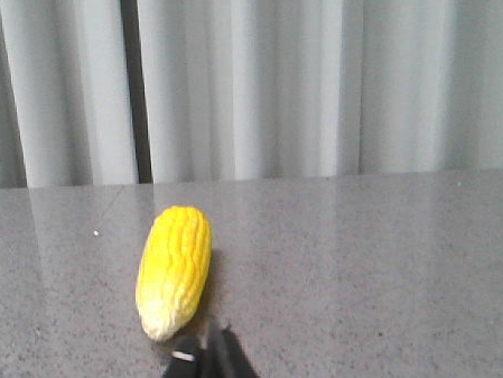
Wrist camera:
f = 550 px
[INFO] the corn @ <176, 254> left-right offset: Left: 2.1 cm
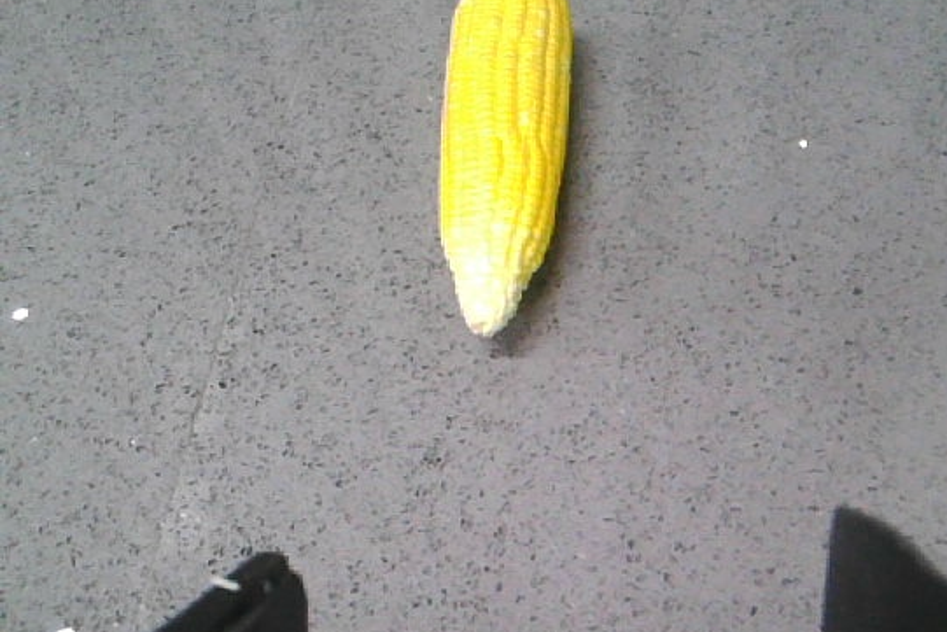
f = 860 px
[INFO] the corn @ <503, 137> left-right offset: Left: 2.3 cm
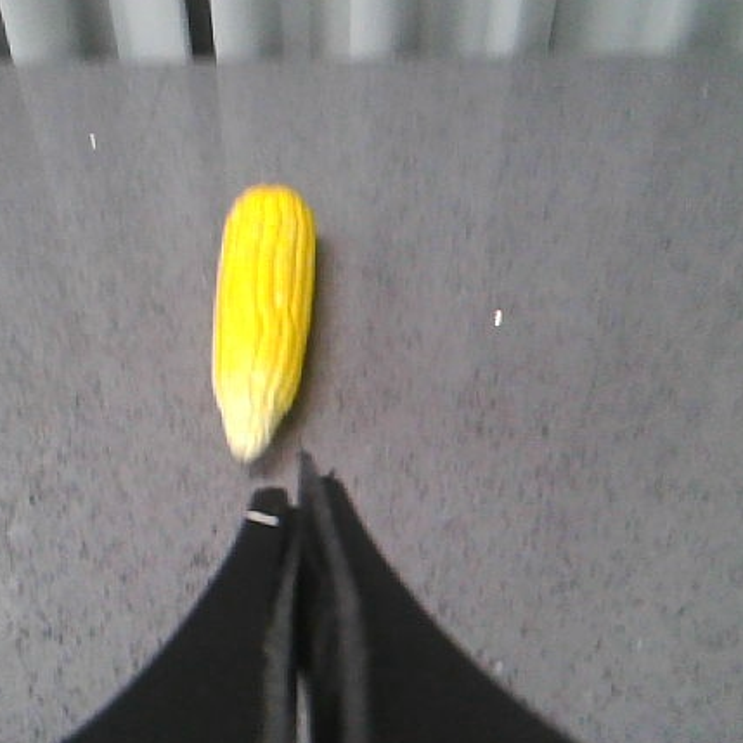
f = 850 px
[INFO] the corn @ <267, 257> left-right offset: Left: 1.5 cm
